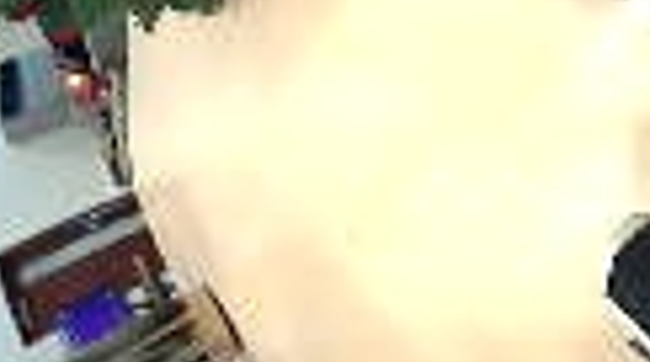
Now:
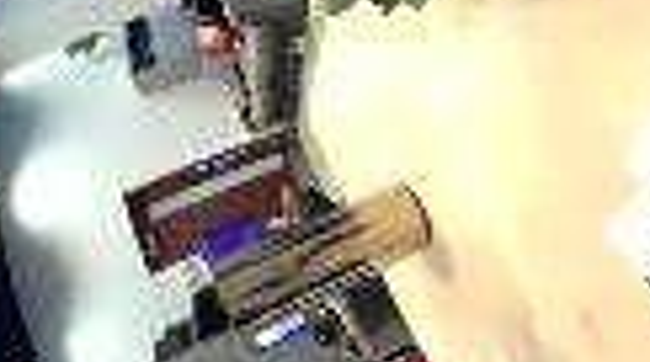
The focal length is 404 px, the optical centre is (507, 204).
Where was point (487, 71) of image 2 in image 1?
[231, 176]
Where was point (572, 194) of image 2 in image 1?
[338, 341]
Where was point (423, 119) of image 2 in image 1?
[201, 220]
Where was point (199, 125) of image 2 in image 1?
[69, 180]
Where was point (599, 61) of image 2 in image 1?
[319, 181]
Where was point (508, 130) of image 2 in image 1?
[264, 251]
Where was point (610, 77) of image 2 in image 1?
[334, 205]
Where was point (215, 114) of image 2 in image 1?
[84, 168]
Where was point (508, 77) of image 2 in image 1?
[249, 186]
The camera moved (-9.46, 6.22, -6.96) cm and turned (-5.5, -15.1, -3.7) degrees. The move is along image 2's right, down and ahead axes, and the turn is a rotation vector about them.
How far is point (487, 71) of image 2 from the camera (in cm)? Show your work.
Match in image 1: (231, 176)
Lens distortion: too large to triangulate
Depth by eye ~ 33.8 cm
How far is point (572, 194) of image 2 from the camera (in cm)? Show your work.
Match in image 1: (338, 341)
Lens distortion: too large to triangulate
Depth by eye ~ 31.9 cm
